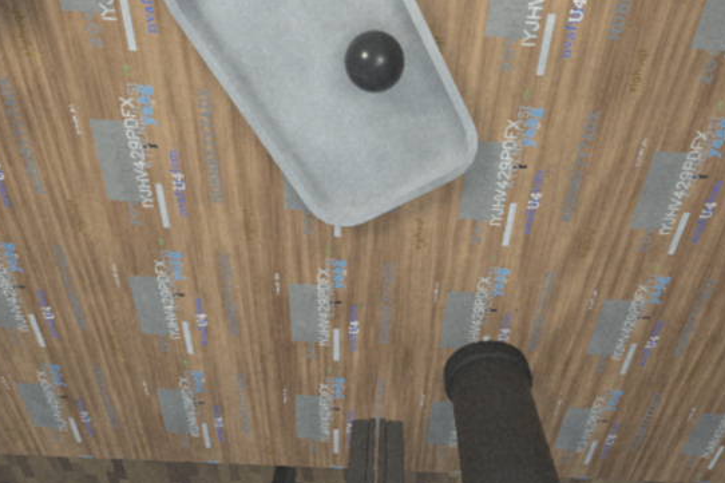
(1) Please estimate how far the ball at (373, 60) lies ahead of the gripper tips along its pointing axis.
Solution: 238 mm or so.
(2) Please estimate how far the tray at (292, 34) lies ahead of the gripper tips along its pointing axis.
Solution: 280 mm or so.
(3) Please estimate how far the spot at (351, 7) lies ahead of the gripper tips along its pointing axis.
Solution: 280 mm or so.
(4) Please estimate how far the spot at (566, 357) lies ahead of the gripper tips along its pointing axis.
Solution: 278 mm or so.
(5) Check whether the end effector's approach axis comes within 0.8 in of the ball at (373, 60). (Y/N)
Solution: N
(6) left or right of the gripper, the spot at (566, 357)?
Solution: Pretty sure it's right.
